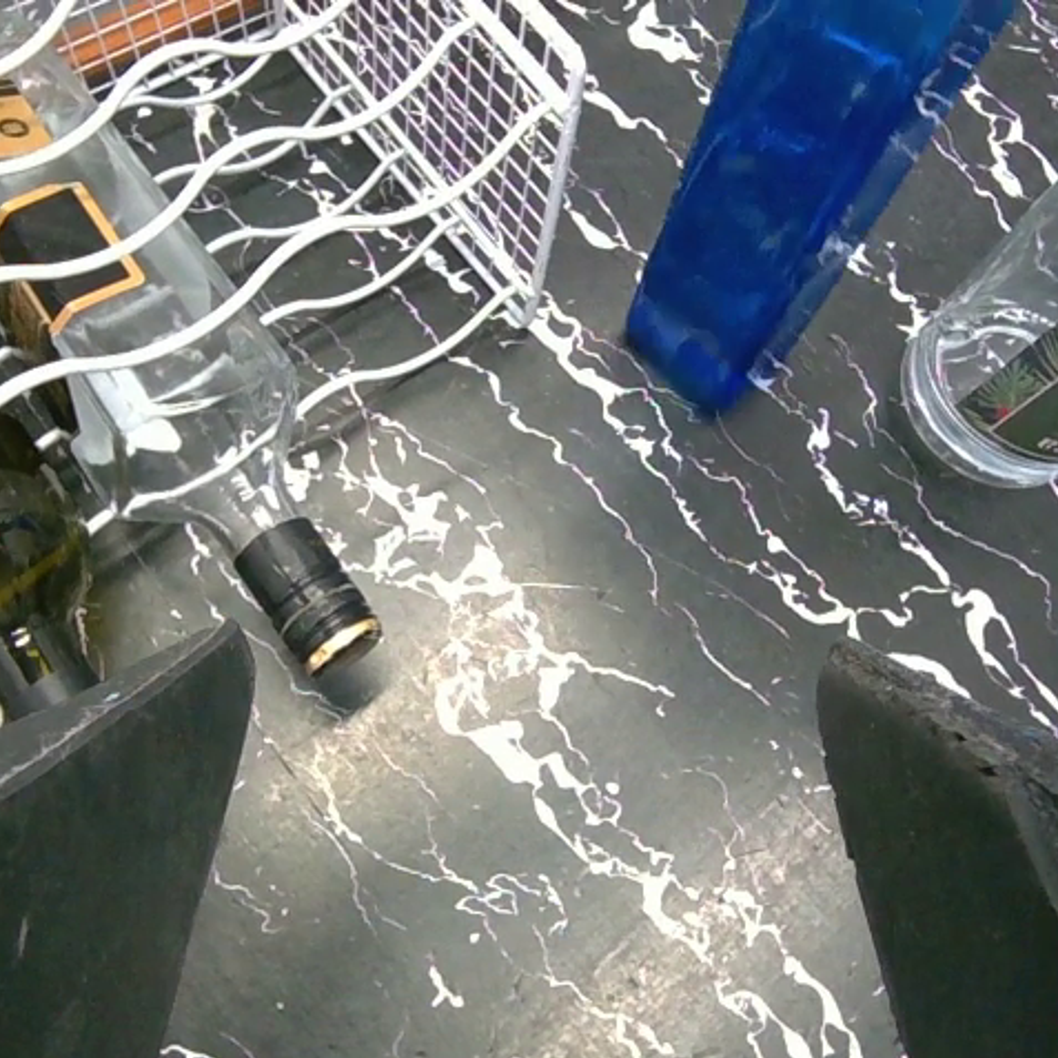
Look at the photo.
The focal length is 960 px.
Query: Moving from the blue wine bottle @ (850, 67) to the black cap @ (313, 604), does the horizontal pixel coordinate increase?
Result: no
Query: In which direction, rightward or leftward from the camera, would a sideways sweep of the black cap @ (313, 604) bring it into contact with the blue wine bottle @ (850, 67)?
Result: rightward
Query: If detections are sorted by top-left-origin y in ascending order, which comes first, the black cap @ (313, 604) or the blue wine bottle @ (850, 67)?
Result: the blue wine bottle
Query: If someone viewed this photo upside down, would the black cap @ (313, 604) look lower than the blue wine bottle @ (850, 67) to them?
Result: no
